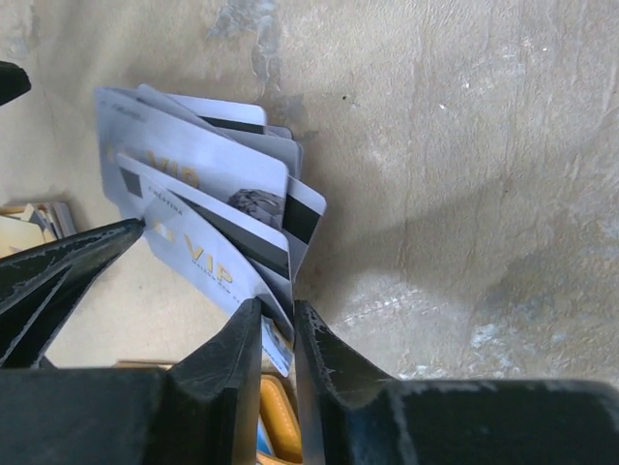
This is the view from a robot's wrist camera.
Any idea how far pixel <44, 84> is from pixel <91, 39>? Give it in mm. 53 mm
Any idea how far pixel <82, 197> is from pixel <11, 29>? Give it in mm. 97 mm
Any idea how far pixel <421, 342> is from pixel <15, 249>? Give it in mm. 261 mm
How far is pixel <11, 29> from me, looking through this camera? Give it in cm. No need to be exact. 22 cm
